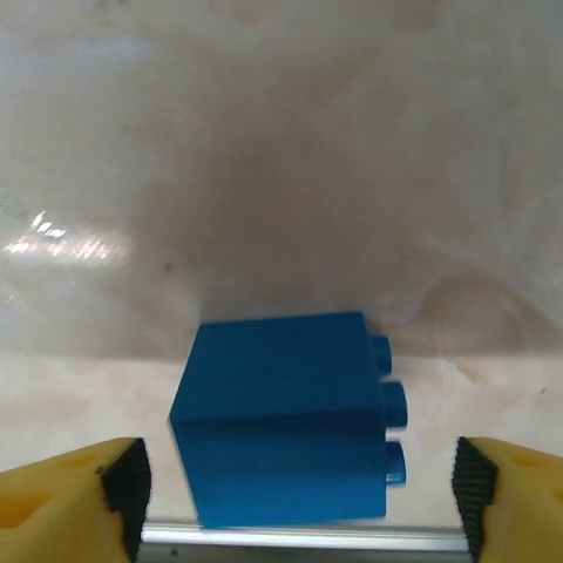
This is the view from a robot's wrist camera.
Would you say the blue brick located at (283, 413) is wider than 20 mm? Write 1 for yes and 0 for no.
1

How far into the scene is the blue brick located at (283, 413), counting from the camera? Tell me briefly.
Around 80 mm.

